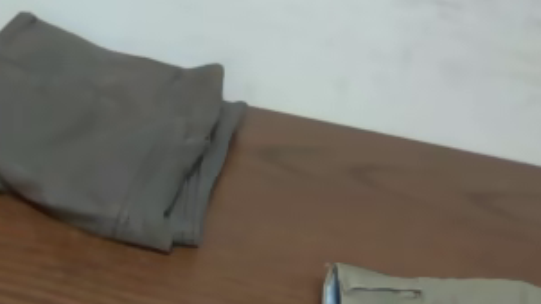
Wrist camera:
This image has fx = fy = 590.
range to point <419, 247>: 44 cm
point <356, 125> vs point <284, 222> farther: point <356, 125>
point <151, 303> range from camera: 34 cm
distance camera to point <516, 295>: 40 cm
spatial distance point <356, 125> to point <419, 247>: 20 cm
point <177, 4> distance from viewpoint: 56 cm
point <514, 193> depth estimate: 54 cm
